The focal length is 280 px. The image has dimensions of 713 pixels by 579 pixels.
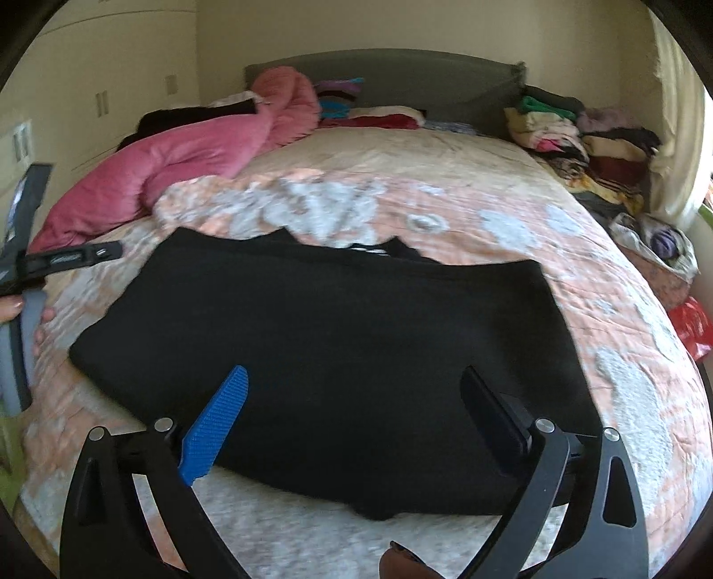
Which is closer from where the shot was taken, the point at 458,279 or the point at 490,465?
the point at 490,465

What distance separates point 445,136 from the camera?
1.165 meters

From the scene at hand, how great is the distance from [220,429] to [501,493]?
0.472ft

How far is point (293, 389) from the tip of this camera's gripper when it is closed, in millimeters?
52

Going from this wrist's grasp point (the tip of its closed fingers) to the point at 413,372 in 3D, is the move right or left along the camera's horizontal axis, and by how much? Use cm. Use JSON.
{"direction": "right", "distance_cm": 3.8}

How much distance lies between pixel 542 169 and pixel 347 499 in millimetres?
1127

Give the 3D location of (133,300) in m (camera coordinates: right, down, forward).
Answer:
(-0.224, 0.008, 0.210)

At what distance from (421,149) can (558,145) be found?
86.4cm

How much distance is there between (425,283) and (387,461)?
16.0 centimetres

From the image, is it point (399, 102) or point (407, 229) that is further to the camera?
point (399, 102)

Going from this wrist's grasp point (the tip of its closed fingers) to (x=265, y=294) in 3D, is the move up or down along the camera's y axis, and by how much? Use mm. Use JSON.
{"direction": "up", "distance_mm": 35}

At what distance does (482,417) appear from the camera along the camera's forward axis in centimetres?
8.4

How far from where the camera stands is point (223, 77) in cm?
173.2

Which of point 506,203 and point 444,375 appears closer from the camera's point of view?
point 444,375

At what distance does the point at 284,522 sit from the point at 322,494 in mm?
29

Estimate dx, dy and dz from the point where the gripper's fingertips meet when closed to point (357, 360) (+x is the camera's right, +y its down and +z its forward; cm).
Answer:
(0.1, 0.9, 5.1)

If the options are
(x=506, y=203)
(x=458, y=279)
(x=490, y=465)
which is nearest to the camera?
(x=490, y=465)

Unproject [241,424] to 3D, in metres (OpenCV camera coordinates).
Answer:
(-0.066, 0.077, 0.138)

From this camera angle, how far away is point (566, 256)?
1.010 ft

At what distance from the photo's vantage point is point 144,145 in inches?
18.02

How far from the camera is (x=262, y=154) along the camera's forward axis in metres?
0.885

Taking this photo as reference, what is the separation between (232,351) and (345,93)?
1.797m

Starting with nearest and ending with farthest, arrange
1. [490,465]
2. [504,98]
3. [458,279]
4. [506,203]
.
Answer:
[490,465]
[458,279]
[506,203]
[504,98]

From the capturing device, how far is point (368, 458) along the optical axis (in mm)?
126

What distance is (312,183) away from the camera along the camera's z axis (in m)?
0.520

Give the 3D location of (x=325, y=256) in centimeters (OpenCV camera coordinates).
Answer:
(-2.8, -3.5, 26.5)

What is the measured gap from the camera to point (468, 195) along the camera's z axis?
19.35 inches
